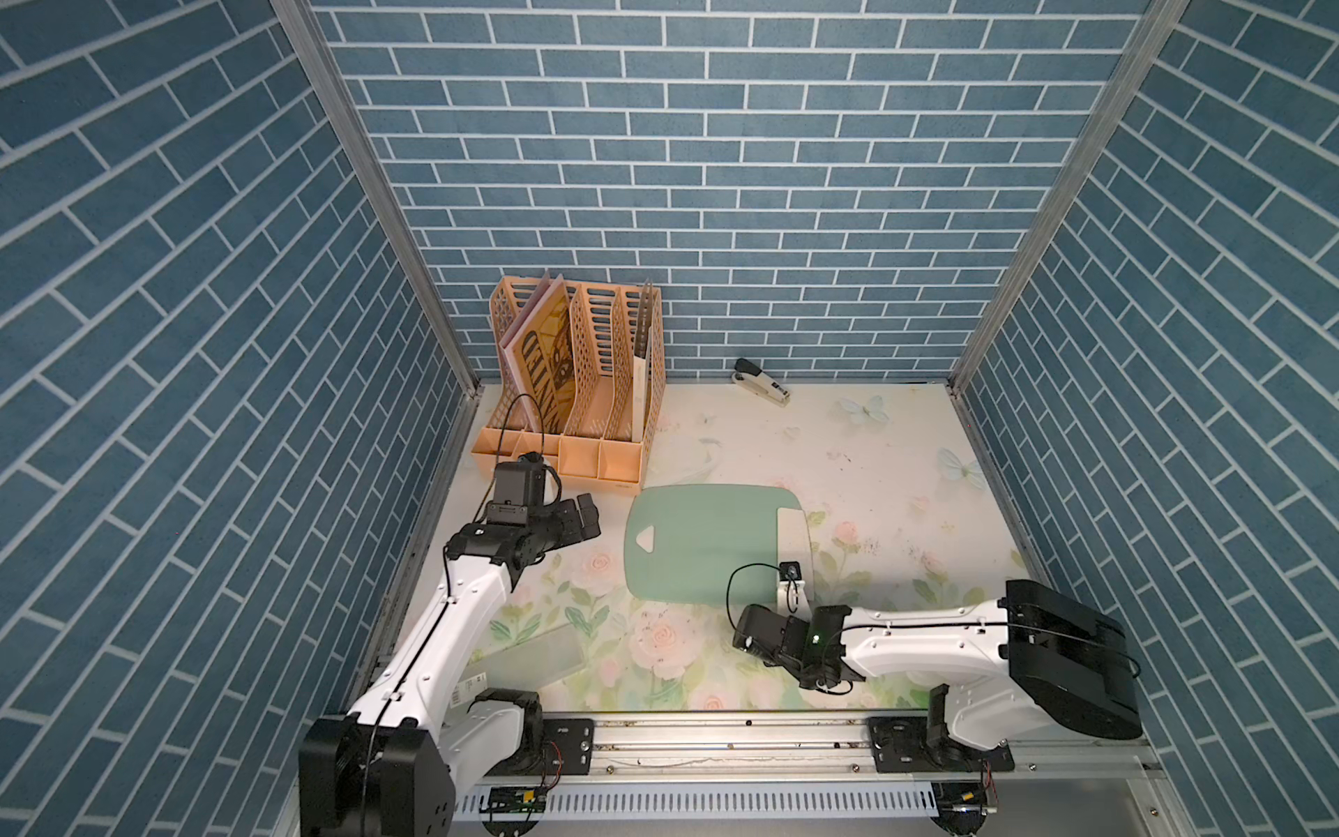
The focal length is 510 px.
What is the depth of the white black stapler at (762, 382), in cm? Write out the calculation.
Endpoints: (734, 368), (790, 396)
Real span ≈ 14.8 cm
Span in pixels = √((790 − 734)² + (396 − 368)²) = 63 px
Depth = focal length × real span / span in pixels = 510 × 14.8 / 63 = 119.8 cm
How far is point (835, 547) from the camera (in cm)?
96.9
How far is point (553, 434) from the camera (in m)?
1.054
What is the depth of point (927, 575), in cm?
93.3
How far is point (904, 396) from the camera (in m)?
1.224
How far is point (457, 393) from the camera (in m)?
1.236
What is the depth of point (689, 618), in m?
0.878
